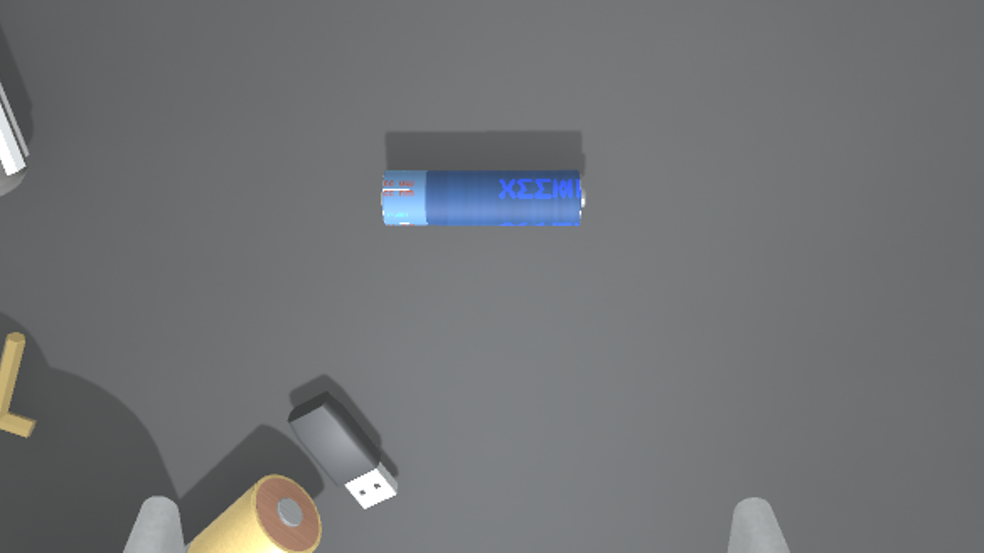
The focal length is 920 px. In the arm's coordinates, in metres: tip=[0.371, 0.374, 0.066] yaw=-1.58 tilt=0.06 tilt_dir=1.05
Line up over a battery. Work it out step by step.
Battery: pixel (482, 198)
Where the gripper would land: (474, 198)
Offset right in the picture ≈ 0.002 m
Offset up in the picture ≈ 0.000 m
Picture right, in the arm's axes = (cos(yaw), sin(yaw)) = (cos(-1.58), sin(-1.58)) = (-0.009, -1.000)
Picture up, in the arm's axes = (-sin(yaw), cos(yaw)) = (1.000, -0.009)
Move = offset right × picture right + offset up × picture up = 0.002 × (-0.009, -1.000) + 0.000 × (1.000, -0.009) = (0.000, -0.002) m
Goal = tip + move = (0.371, 0.374) + (0.000, -0.002) = (0.371, 0.372) m
Length of the move = √(0.000² + (-0.002)²) = 0.002 m
Lined up already (within 0.02 m)? 0.002 < 0.02, so yes
